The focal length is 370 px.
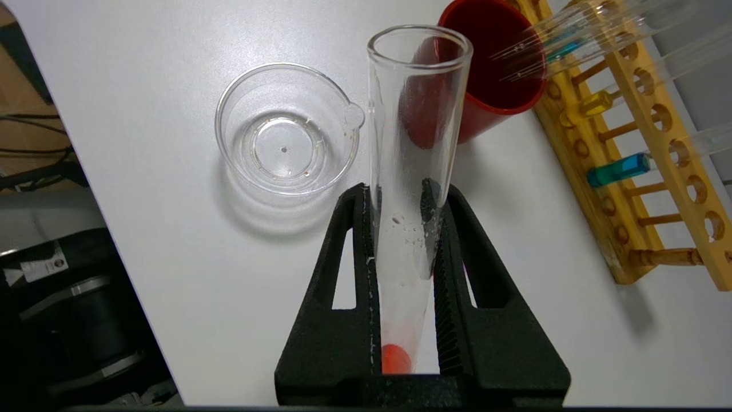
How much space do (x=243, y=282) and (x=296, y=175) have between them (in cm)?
8.2

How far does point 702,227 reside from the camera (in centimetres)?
27.0

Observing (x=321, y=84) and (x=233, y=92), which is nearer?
(x=233, y=92)

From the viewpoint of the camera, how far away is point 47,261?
2.035 ft

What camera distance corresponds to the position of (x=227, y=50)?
0.27 metres

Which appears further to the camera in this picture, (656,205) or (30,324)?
(30,324)

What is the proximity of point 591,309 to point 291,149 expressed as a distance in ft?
0.97

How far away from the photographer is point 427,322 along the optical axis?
29.1 cm

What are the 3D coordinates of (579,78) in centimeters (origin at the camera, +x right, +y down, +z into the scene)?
(19.8, -12.4, 34.7)

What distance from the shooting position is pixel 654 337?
1.157 ft

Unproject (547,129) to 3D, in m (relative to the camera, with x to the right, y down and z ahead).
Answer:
(0.167, -0.076, 0.347)

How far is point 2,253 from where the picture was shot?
586 mm

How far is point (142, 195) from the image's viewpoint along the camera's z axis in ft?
0.76

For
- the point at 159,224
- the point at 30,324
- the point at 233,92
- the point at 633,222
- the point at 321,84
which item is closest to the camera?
the point at 159,224

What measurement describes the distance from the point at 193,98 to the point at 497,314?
0.774ft

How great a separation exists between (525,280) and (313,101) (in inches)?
8.97

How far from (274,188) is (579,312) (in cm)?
28.2

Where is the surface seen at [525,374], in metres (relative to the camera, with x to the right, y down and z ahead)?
(0.043, 0.045, 0.102)

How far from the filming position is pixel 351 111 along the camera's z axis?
25.0 cm

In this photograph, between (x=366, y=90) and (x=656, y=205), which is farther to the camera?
(x=656, y=205)

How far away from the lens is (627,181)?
0.36 metres

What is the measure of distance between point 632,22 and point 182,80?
334 mm

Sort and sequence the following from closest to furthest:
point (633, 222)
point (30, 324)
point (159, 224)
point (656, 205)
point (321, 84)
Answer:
point (159, 224)
point (321, 84)
point (633, 222)
point (656, 205)
point (30, 324)
